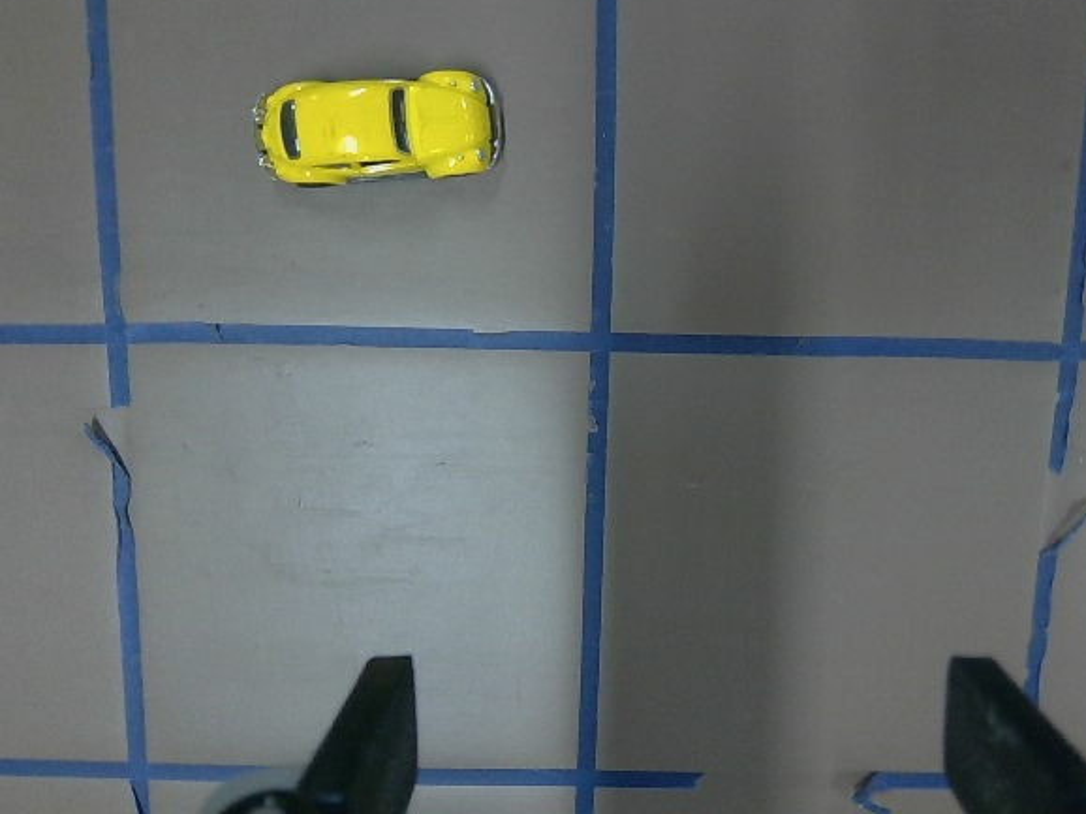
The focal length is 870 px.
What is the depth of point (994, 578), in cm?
46.5
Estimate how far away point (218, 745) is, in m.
0.467
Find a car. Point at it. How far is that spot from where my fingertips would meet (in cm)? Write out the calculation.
Where the fingertips would meet: at (673, 678), depth ≈ 16.0 cm
Car: at (324, 132), depth ≈ 39.3 cm
Forward = object depth - fingertip depth = 39.3 - 16.0 = 23.3 cm
Right of the fingertips ≈ -14.1 cm
Down from the fingertips ≈ -16.2 cm
Straight-line distance = √(forward² + right² + down²) = √(23.3² + (-14.1)² + (-16.2)²) = 31.7 cm
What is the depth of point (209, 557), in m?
0.451
